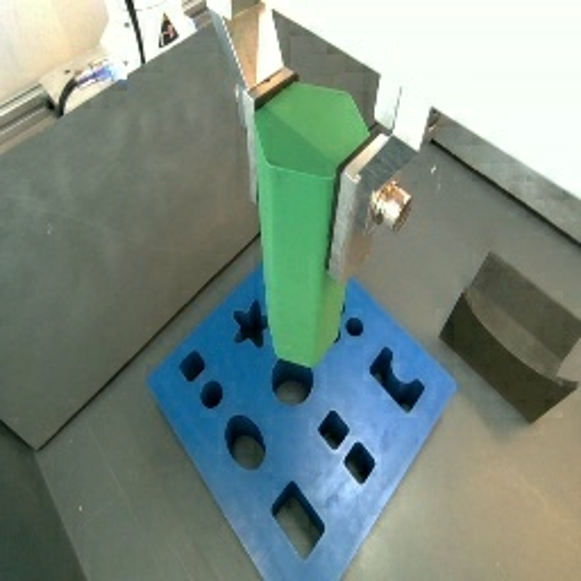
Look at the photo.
The image puts the blue block near x=307, y=411 at a depth of 0.355 m.
The surface at x=30, y=516 is at a depth of 0.327 m.
Taking the surface at x=300, y=116 as the reference, the surface at x=184, y=107 is farther away by 0.314 m.
Depth comparison of the surface at x=307, y=405 and the surface at x=346, y=243: the farther is the surface at x=307, y=405.
Between the surface at x=323, y=164 and the surface at x=382, y=357, the more distant from the lens is the surface at x=382, y=357.
The distance separating the surface at x=184, y=107 and the blue block near x=307, y=411 is roughly 0.314 m.
